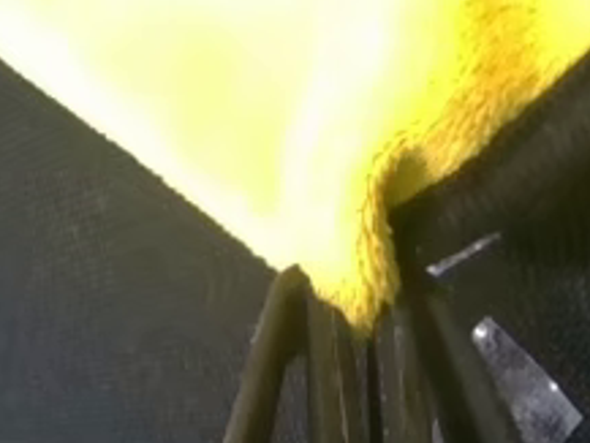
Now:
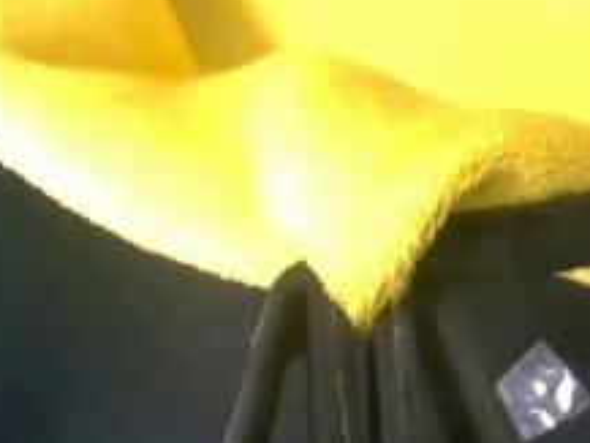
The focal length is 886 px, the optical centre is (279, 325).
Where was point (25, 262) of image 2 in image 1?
out of view
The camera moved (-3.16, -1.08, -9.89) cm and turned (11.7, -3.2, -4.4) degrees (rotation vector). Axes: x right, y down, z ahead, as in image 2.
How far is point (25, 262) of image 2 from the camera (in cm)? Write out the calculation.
In image 1: out of view, so can't triangulate
Depth ~ 35.6 cm
